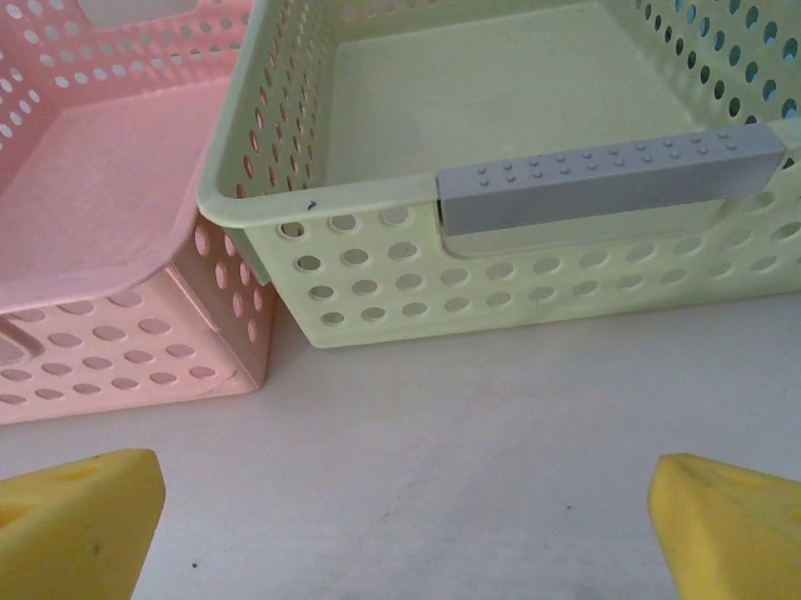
**Question:** From the camera's perspective, should a hand pushing the grey handle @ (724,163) sideways toward the gripper start on its left or right side?
**Answer:** Right.

**Question:** Relative to the grey handle, is steering to the right a move toward or away from it?
**Answer:** Toward.

